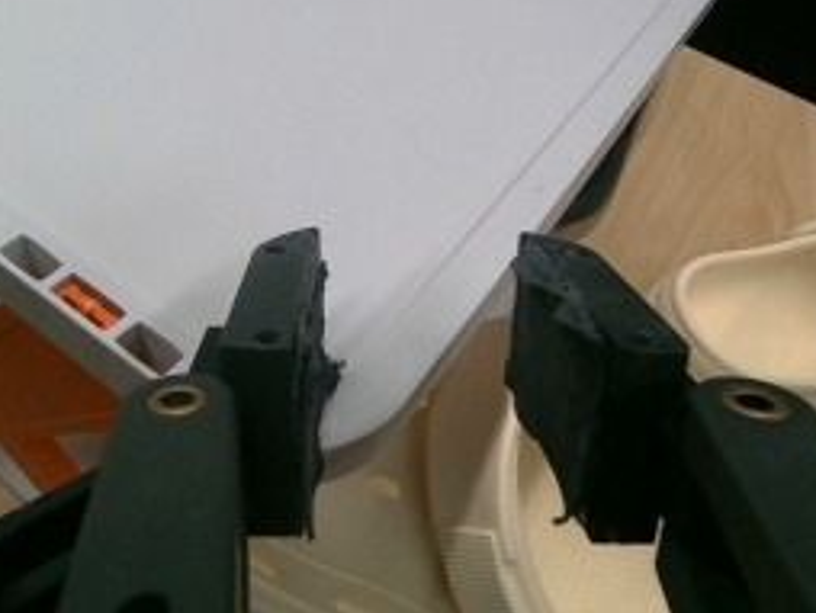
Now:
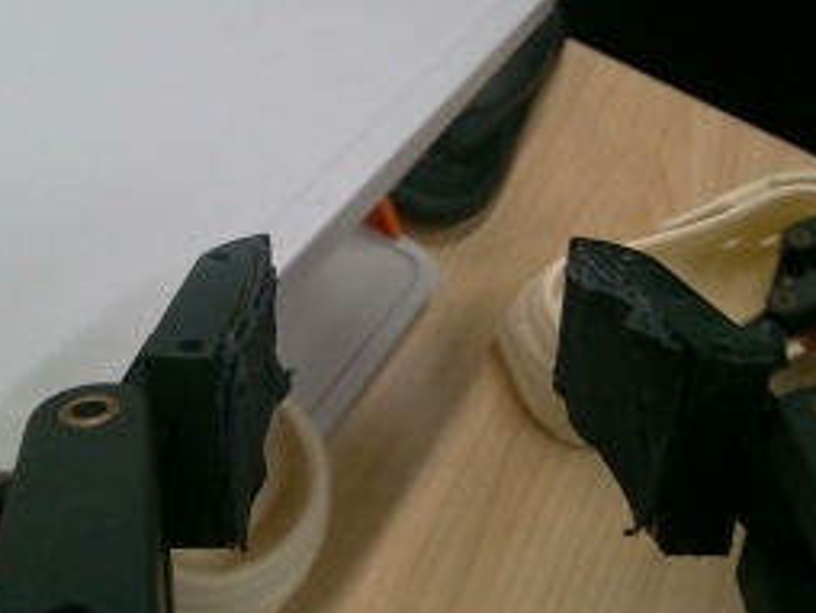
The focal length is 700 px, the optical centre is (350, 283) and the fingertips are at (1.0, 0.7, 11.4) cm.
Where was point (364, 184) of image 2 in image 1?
[574, 174]
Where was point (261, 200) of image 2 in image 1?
[459, 193]
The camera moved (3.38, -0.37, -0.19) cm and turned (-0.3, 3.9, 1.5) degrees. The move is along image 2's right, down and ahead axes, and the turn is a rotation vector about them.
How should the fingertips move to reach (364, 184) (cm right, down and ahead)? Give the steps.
In image 1: (574, 174)
Lens distortion: small
Without the rotation = (574, 174) rotated by (0.3, -3.9, -1.5) degrees = (520, 167)
Disparity in x = 520 - 364 = 156 px
Pixels from centre = 520 - 350 = 170 px
Depth = (focal length * move right - pixels from centre * move ahead) / disparity = (700 * 3.38 - 170 * (-0.19)) / 156 = (2366 - (-32.3)) / 156 = 2398.3 / 156 = 15.4 cm
Right of the camera = (x - centre x) * depth / focal length = (364 - 350) * 15.4 / 700 = 0.3 cm
Down from the camera = (y - centre y) * depth / focal length = (184 - 283) * 15.4 / 700 = -2.2 cm
From the fingertips = (right, down, depth) - fingertips = (0.3, -2.2, 15.4) - (1.0, 0.7, 11.4) = (-0.7, -2.9, 4.0) cm
Between the fingers? no
